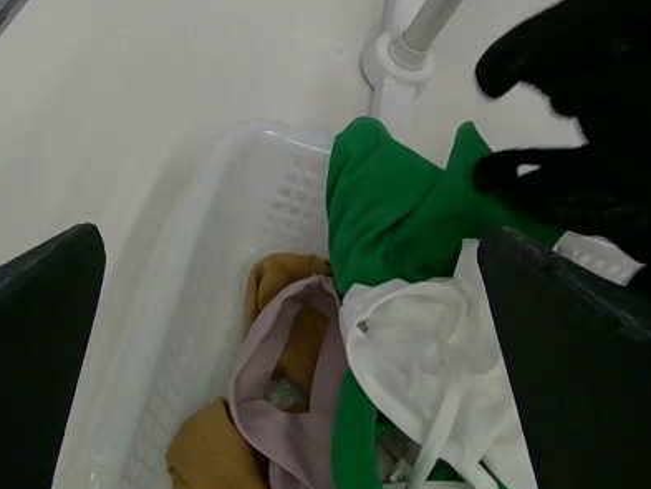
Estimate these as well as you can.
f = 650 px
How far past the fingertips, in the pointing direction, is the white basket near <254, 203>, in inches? Around 6.6 inches.
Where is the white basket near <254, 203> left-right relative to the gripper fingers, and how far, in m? Left: 0.032 metres.
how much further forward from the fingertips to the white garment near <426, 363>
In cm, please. Around 4.4 centimetres.
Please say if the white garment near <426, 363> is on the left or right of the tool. Right.
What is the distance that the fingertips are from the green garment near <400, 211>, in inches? Around 8.8 inches.
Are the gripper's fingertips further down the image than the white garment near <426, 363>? No.
